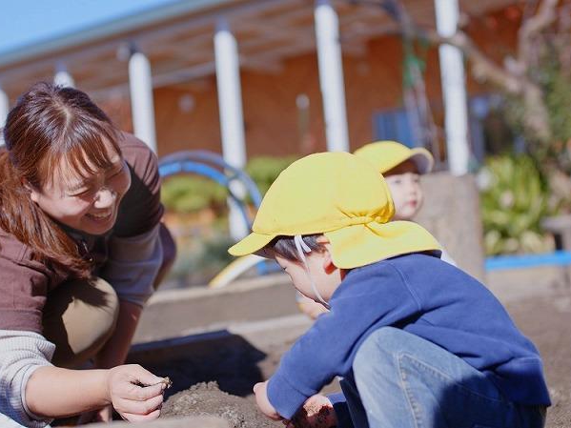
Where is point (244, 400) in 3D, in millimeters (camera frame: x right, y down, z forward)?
(-121, 552, 2448)

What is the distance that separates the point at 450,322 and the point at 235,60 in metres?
10.2

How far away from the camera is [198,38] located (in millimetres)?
12673

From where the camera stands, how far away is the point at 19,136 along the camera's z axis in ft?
6.88

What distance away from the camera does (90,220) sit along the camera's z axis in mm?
2222

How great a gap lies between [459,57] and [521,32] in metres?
0.94

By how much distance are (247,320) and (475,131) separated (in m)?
8.77

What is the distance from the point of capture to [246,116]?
1544 centimetres

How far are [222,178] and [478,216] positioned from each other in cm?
293

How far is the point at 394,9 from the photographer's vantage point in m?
8.97

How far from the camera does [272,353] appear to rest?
3.68 metres

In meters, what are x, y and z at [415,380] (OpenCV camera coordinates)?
(0.25, 0.32, 1.62)

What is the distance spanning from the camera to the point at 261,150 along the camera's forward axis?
15.5 m

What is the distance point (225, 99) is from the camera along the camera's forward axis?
1138 centimetres

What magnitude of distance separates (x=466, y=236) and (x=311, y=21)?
8712 millimetres

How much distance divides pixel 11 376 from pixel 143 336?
2763mm

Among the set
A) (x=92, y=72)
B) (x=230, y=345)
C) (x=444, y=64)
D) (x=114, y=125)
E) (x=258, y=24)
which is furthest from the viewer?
(x=92, y=72)

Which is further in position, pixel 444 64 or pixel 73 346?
pixel 444 64

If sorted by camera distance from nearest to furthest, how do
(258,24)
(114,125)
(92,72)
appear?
(114,125), (258,24), (92,72)

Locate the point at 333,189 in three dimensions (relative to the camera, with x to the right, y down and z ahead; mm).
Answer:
(100, -52, 1750)

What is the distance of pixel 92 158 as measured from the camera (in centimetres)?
208

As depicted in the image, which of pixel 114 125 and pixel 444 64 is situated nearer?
pixel 114 125

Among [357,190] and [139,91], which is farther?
[139,91]
